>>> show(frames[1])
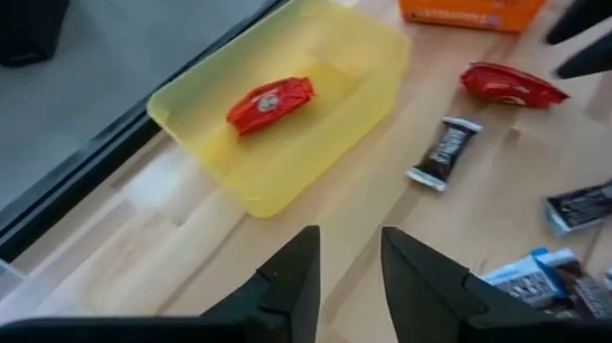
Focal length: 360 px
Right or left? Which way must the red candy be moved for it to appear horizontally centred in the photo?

left

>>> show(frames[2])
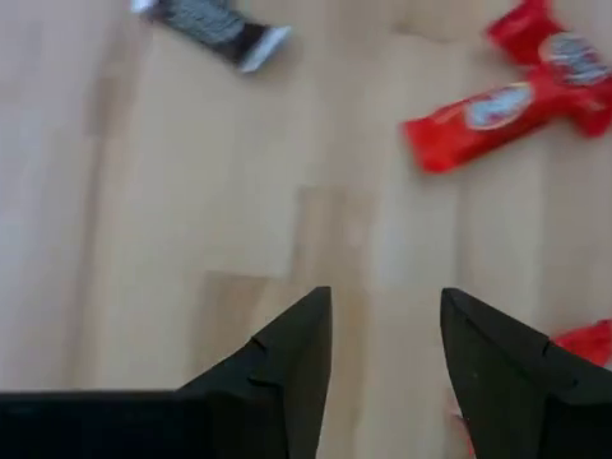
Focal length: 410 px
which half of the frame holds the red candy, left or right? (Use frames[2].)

right

